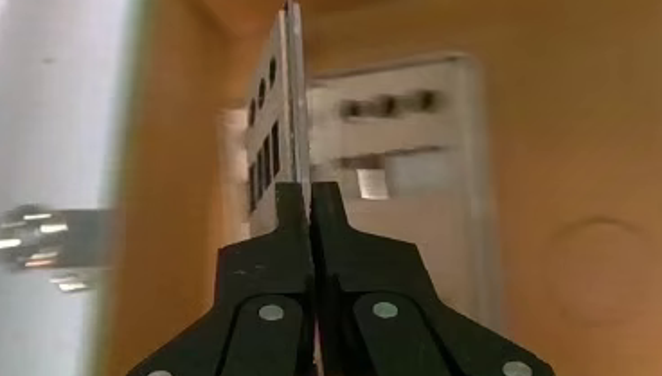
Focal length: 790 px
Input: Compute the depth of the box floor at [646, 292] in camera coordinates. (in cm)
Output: 21.2 cm.
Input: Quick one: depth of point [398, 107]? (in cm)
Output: 24.1 cm.
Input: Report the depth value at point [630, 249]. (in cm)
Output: 21.7 cm.
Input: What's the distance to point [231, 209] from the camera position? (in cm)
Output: 25.1 cm.
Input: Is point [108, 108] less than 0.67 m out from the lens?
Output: Yep.
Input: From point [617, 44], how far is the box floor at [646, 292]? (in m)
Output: 0.075 m.
